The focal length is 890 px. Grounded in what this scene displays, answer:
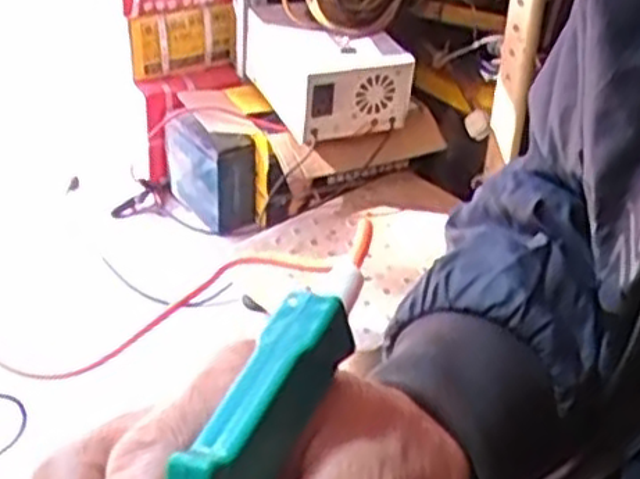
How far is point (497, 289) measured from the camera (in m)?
0.345

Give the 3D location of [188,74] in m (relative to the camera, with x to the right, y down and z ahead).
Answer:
(-0.242, -0.303, 1.623)

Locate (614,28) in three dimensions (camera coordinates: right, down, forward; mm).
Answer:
(99, -71, 293)

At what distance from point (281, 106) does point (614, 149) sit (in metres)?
1.162

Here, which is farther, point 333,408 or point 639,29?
point 639,29

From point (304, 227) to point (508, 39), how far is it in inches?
16.90

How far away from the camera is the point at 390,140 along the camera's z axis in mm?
1491

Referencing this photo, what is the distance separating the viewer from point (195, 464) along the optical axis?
202 millimetres

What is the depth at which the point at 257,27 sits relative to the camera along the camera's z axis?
5.007 feet

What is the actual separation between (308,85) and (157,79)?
0.360 metres

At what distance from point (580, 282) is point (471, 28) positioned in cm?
125.9

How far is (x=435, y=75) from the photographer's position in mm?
1540

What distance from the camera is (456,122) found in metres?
1.570

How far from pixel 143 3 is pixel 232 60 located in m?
0.205

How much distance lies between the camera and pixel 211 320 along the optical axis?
4.404 feet

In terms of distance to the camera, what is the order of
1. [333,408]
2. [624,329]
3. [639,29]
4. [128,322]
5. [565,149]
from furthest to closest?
[128,322] > [565,149] > [624,329] > [639,29] > [333,408]

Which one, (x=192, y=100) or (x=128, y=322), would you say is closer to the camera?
(x=192, y=100)

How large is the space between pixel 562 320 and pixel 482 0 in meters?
1.264

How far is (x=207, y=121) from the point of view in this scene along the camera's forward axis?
1469mm

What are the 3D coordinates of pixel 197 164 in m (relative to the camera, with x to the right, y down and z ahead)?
(-0.225, -0.138, 1.634)

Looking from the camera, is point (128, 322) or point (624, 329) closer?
point (624, 329)

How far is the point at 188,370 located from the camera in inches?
50.99

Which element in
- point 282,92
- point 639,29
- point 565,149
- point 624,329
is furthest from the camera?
point 282,92
